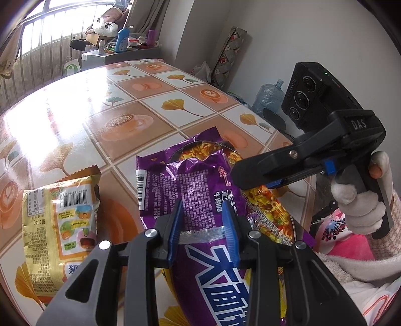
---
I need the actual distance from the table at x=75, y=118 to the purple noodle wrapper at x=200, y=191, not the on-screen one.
My estimate is 20.7 cm.
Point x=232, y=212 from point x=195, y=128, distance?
About 14.4 cm apart.
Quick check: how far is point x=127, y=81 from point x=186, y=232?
My estimate is 31.1 cm.
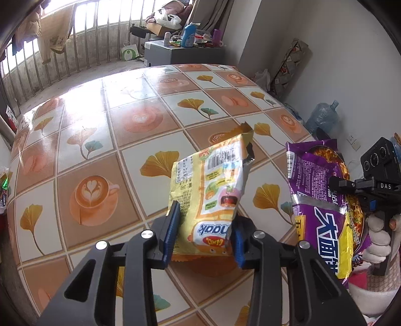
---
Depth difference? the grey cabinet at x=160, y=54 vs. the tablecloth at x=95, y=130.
61.3 cm more distance.
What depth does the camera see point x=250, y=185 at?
Around 18.8 cm.
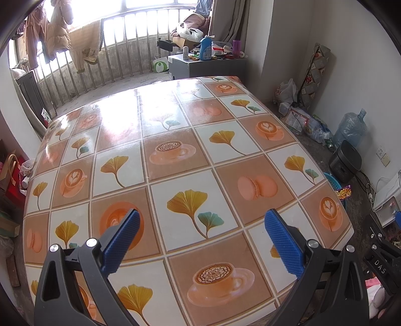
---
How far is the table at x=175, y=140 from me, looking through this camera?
About 26.2 cm from the camera.
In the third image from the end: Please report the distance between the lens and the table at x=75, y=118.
It's about 16.0 cm away.
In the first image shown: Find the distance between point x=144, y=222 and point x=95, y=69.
~42.8 cm
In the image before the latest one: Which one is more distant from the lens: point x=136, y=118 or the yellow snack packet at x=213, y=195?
Point x=136, y=118 is the farther one.
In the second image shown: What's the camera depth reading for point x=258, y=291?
4.2 cm or so.
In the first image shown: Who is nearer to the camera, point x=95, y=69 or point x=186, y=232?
The closer one is point x=186, y=232.
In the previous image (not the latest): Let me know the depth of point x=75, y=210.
12.4 cm.
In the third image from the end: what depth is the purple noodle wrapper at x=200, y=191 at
12.5 cm, roughly.
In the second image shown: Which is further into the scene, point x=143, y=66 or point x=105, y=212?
The farther one is point x=143, y=66.
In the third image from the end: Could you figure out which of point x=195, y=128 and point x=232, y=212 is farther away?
Point x=195, y=128 is farther.
